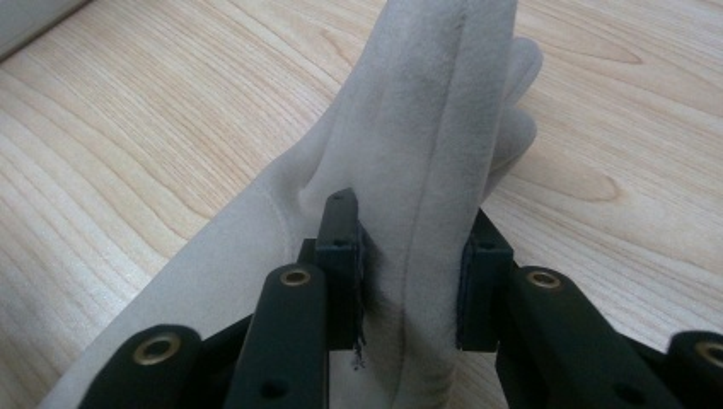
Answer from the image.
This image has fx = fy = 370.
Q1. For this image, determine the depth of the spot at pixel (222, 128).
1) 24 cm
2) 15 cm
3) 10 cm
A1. 2

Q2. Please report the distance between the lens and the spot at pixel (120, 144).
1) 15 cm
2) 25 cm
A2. 1

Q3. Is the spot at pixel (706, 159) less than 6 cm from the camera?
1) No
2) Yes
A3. 1

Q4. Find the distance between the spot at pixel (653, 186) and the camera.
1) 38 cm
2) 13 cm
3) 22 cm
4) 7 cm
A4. 2

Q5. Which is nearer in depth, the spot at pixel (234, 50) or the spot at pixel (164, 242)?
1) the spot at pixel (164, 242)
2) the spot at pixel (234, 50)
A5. 1

